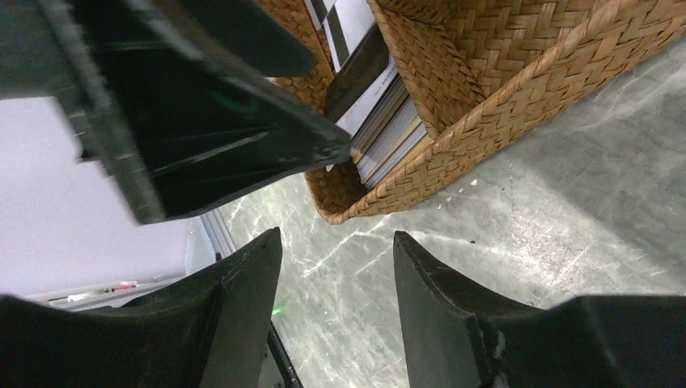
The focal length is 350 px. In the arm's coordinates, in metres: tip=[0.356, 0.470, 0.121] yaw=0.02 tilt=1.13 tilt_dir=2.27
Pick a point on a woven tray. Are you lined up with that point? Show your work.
Woven tray: at (501, 60)
Where the gripper would land, going straight down: (474, 214)
Gap right in the picture ≈ 0.016 m
Gap up in the picture ≈ 0.086 m
Picture right, in the arm's axes = (cos(yaw), sin(yaw)) = (cos(0.02), sin(0.02)) = (1.000, 0.020)
Picture up, in the arm's axes = (-sin(yaw), cos(yaw)) = (-0.020, 1.000)
Move = gap right · picture right + gap up · picture up = 0.016 · (1.000, 0.020) + 0.086 · (-0.020, 1.000) = (0.014, 0.086) m
Target = tip + move = (0.356, 0.470) + (0.014, 0.086) = (0.370, 0.556) m
Distance to move = √(0.014² + 0.086²) = 0.087 m
Lined up (within 0.02 m)? 0.087 ≥ 0.02, so no
